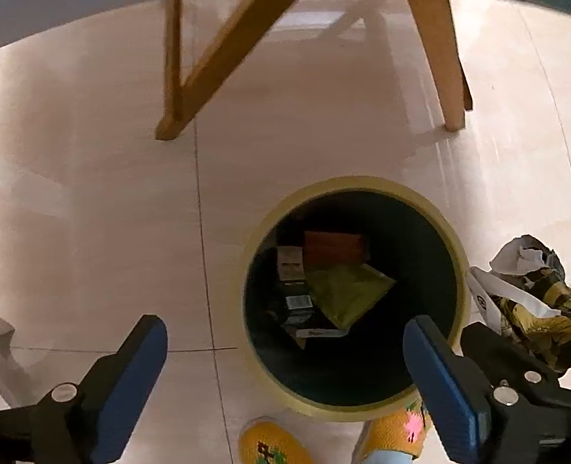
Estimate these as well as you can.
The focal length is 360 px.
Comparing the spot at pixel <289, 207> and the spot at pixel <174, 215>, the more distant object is the spot at pixel <174, 215>.
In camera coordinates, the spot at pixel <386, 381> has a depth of 36.6 centimetres.
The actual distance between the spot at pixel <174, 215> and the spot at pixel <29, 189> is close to 31.9 centimetres.
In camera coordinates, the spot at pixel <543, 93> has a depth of 61.1 centimetres.
